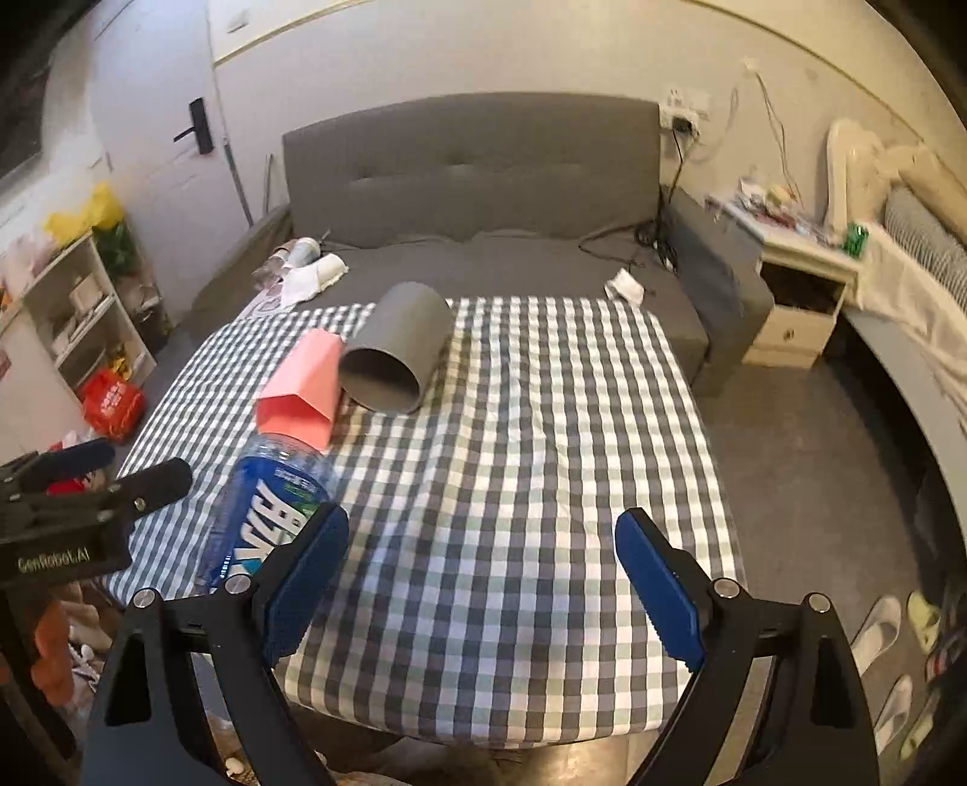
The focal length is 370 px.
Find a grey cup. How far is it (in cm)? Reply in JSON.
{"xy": [424, 320], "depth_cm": 28.7}
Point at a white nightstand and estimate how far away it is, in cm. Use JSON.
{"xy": [793, 328], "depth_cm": 87.1}
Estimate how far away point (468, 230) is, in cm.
100.8
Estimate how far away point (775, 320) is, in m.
0.870
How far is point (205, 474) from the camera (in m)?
0.264
